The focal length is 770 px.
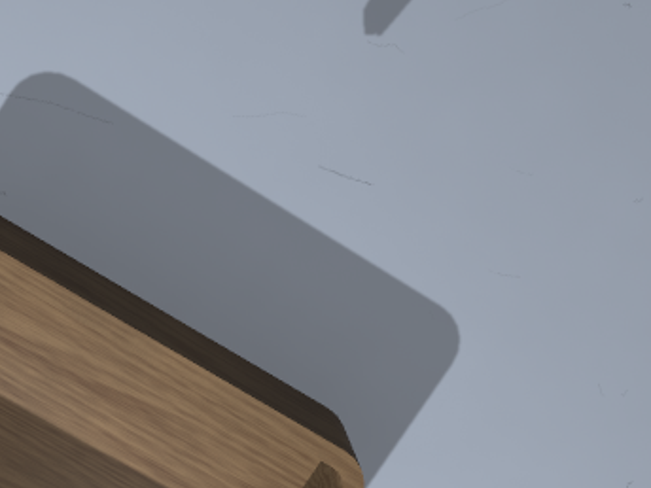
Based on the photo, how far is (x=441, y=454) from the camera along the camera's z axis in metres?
0.279

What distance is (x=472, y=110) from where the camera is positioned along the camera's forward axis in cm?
25.7

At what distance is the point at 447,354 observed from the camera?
273mm

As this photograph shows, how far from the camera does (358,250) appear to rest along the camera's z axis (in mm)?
261

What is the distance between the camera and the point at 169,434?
260mm

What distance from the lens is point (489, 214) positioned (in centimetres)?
26.5

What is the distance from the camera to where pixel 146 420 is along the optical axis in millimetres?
258

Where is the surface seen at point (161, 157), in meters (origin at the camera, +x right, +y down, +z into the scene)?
(-0.053, -0.028, 0.245)

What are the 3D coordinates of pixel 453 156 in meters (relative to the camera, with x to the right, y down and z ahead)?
(0.041, -0.029, 0.259)

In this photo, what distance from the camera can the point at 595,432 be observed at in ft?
0.939

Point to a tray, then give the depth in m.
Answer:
(52,417), 0.253 m
